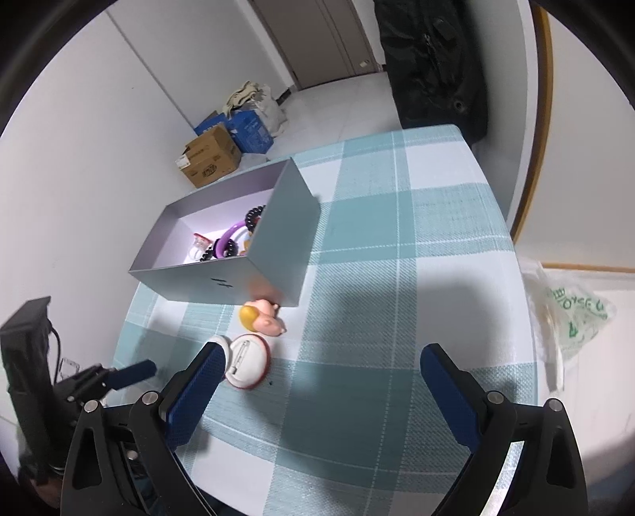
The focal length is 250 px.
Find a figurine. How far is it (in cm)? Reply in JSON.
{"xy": [256, 316], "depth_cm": 15.8}
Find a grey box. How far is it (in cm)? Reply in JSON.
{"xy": [272, 269], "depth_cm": 14.8}
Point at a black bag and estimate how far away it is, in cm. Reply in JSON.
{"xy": [437, 97], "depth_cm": 27.7}
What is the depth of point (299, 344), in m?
0.16
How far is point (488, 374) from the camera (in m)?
0.10
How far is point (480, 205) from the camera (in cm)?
15.7
